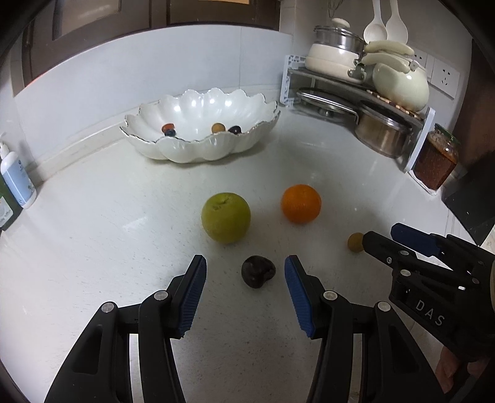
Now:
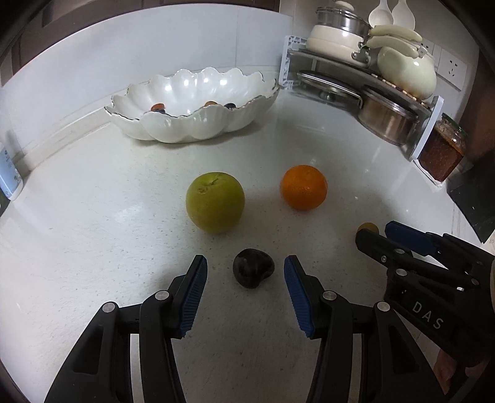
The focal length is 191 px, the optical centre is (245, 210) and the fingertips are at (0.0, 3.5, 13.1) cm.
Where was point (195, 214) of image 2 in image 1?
[210, 228]
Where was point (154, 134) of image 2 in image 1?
[169, 156]
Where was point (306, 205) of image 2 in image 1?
[303, 219]
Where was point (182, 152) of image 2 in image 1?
[194, 172]
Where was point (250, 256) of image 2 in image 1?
[255, 261]
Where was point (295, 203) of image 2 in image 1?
[294, 218]
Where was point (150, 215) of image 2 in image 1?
[168, 228]
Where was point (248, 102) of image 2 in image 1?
[252, 128]
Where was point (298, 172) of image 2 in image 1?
[295, 191]
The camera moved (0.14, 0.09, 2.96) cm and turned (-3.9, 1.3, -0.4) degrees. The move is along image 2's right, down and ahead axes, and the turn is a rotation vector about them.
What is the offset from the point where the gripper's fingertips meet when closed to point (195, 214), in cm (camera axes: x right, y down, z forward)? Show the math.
In image 1: (210, 228)
Lens distortion: small
Without the rotation = (210, 228) rotated by (3.9, -1.3, 0.4) degrees = (206, 215)
Shift in x = 206 - 195 = 11 px
Pixels from centre = 206 - 245 = -39 px
Depth = (focal length * move right - pixels from centre * move ahead) / shift = (191 * 0.14 - (-39) * 2.96) / 11 = (26.74 - (-115.44)) / 11 = 142.18 / 11 = 12.9 cm
Right of the camera = (x - centre x) * depth / focal length = (195 - 245) * 12.9 / 191 = -3.4 cm
Down from the camera = (y - centre y) * depth / focal length = (214 - 210) * 12.9 / 191 = 0.3 cm
From the fingertips = (right, down, depth) - fingertips = (-3.4, 0.3, 12.9) - (0.0, 3.5, 13.1) = (-3.4, -3.2, -0.2) cm
Would closing now pinch that exact spot? no
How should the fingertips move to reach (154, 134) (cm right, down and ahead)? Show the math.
In image 1: (169, 156)
Lens distortion: too large to triangulate
Depth by eye ≈ 19.4 cm
Right of the camera ≈ -10.7 cm
Down from the camera ≈ -8.9 cm
From the fingertips = (right, down, depth) - fingertips = (-10.7, -8.9, 19.4) - (0.0, 3.5, 13.1) = (-10.7, -12.4, 6.3) cm
Would closing now pinch that exact spot? no
